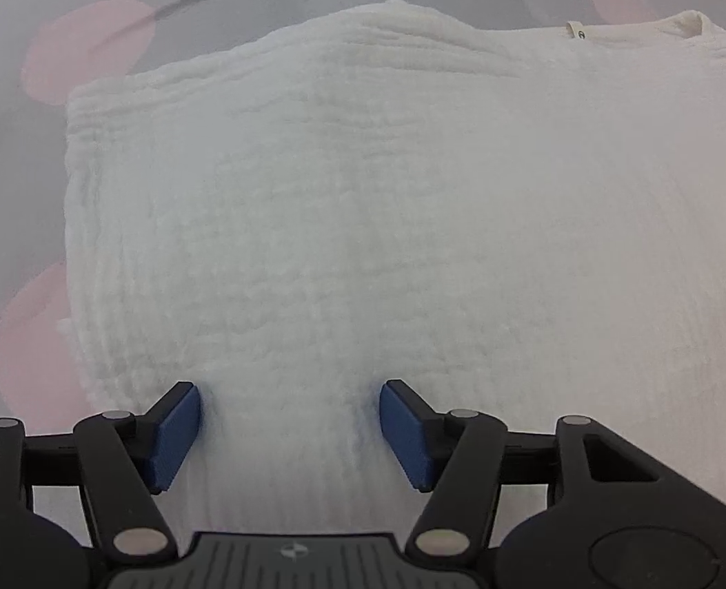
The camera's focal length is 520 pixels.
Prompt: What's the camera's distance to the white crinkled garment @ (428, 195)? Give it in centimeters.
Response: 18.5cm.

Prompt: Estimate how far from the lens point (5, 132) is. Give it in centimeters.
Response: 18.5cm.

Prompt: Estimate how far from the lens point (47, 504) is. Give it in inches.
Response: 5.7in.

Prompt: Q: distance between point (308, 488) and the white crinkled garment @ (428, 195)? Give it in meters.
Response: 0.109m.

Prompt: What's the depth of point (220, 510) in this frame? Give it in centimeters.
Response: 15.2cm.

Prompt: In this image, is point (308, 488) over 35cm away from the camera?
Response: Nope.

